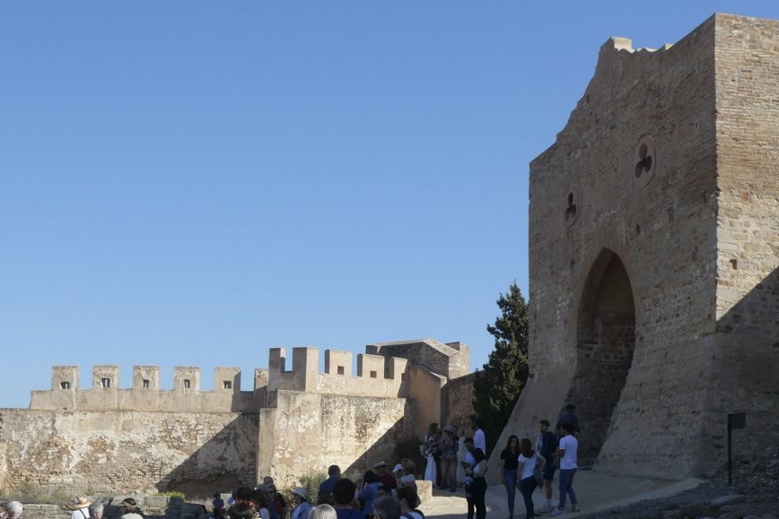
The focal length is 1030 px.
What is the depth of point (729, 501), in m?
11.70
